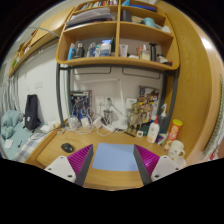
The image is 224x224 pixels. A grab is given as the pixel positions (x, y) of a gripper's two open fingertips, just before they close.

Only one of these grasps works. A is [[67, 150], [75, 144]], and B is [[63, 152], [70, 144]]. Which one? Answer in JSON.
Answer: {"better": "B", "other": "finger_hits_object"}

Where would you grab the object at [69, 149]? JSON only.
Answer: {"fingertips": [[64, 153], [73, 145]]}

